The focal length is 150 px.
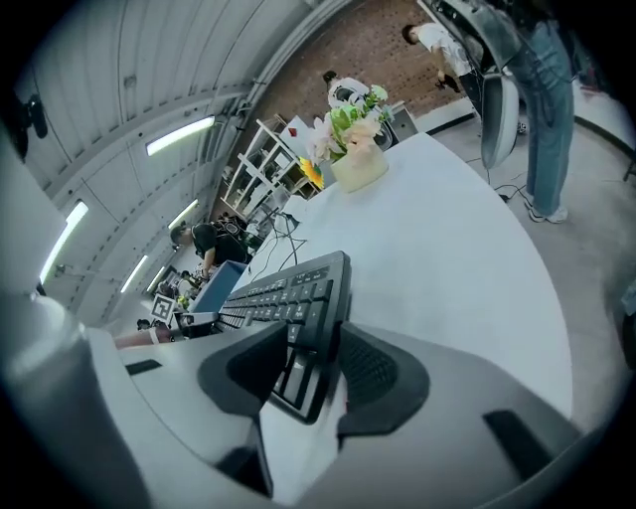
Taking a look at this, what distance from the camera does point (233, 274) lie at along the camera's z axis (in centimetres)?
126.3

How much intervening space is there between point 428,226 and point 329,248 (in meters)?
0.147

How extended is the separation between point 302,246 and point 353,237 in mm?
140

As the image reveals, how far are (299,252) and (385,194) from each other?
0.199 metres

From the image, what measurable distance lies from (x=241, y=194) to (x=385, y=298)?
15.116 feet

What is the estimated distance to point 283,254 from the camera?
1.241ft

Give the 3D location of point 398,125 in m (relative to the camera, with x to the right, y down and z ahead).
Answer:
(1.370, -2.038, 1.811)

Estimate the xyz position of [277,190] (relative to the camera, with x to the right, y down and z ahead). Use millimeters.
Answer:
(-757, -1248, 2900)

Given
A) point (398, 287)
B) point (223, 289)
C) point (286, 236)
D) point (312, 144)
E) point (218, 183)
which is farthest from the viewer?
point (218, 183)

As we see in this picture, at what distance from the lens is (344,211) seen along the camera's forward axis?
294 millimetres

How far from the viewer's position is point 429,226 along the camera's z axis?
132 mm

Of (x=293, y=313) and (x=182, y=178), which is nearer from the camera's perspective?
(x=293, y=313)

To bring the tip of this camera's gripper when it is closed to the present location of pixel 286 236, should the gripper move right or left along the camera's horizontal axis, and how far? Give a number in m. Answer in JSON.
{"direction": "left", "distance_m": 0.079}

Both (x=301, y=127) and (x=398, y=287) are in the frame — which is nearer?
(x=398, y=287)

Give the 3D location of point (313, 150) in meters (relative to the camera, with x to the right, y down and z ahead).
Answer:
(-0.002, -0.215, 0.284)

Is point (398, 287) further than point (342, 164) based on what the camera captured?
No

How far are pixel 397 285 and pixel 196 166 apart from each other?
15.341 feet

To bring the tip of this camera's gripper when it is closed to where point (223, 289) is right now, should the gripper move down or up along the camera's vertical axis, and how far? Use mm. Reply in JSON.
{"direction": "down", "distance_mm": 285}

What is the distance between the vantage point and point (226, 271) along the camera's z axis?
1225 mm

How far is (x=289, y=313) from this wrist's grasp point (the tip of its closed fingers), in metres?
0.038

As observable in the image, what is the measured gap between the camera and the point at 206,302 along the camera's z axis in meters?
1.040

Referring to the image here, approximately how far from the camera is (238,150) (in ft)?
10.996

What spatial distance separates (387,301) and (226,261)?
142.6 cm

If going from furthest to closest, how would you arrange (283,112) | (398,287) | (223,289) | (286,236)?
(283,112)
(223,289)
(286,236)
(398,287)

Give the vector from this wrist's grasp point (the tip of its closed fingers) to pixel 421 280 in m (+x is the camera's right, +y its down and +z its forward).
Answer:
(0.097, -0.028, 0.002)

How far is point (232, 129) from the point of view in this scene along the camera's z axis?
2.394 metres

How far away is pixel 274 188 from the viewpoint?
3252mm
